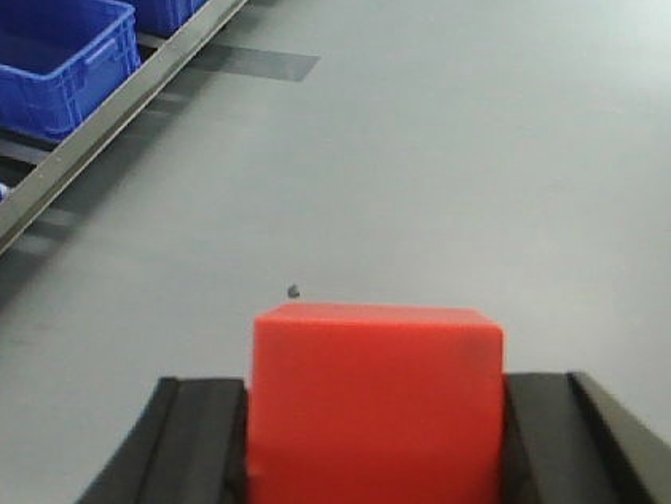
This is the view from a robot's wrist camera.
Query: Which is the far one, point (453, 442) or point (364, 117)? Answer in JSON.
Result: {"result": "point (364, 117)"}
Query: Do you think point (171, 404) or point (50, 334) is closer to the camera? Answer in JSON.
Result: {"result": "point (171, 404)"}
Query: Estimate depth: the red cube located at (375, 441). [meters] Answer in JSON.
Result: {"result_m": 0.11}
Query: Which is further off, point (337, 220) or point (470, 64)? Answer in JSON.
Result: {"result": "point (470, 64)"}
